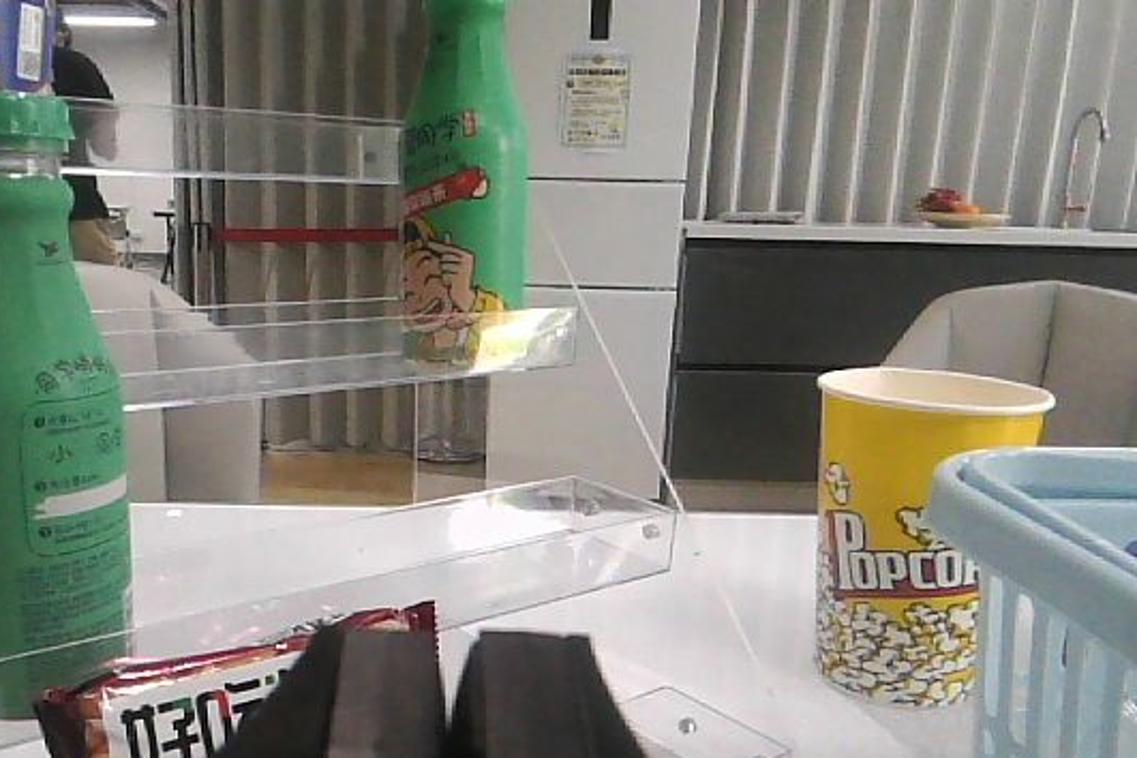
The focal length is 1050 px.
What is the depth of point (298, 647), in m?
0.37
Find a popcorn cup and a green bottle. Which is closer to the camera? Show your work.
Popcorn cup: at (896, 589), depth ≈ 57.7 cm
Green bottle: at (16, 380), depth ≈ 33.2 cm
Comparison: 33.2 < 57.7
Closer to the camera: green bottle
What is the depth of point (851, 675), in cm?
60.8
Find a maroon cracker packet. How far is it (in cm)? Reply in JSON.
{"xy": [135, 729], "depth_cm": 32.6}
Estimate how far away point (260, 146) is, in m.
0.56
